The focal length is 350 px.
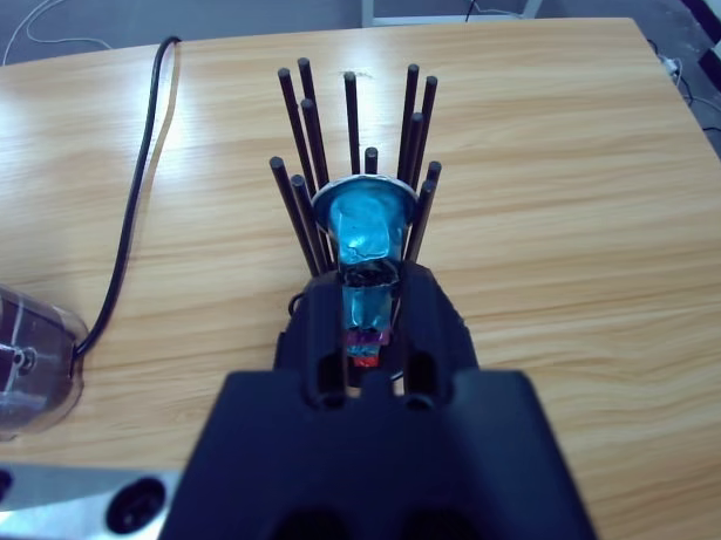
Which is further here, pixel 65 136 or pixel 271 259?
pixel 65 136

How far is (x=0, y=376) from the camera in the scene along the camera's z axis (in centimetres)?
19.9

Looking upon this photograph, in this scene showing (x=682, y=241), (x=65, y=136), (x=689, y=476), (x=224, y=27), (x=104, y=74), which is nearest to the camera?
(x=689, y=476)

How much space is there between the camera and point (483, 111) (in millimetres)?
369

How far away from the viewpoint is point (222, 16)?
1.68 m

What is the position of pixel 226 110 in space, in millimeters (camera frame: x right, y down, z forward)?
(-137, -164, 373)

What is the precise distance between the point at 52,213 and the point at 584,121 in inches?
20.70

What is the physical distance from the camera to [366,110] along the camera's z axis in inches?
14.61

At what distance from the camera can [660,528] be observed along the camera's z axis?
0.22m

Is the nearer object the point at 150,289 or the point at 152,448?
the point at 152,448

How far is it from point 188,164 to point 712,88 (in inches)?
91.19

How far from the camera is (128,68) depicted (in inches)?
15.73

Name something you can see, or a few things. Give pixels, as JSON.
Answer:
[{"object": "blue capsule", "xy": [364, 232]}]

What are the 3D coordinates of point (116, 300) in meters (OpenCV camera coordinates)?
(-0.198, 0.025, 0.289)

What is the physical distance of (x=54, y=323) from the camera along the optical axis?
0.823 feet

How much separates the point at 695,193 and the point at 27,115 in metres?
0.69

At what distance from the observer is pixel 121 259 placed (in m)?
0.30

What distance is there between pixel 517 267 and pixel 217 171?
290 mm
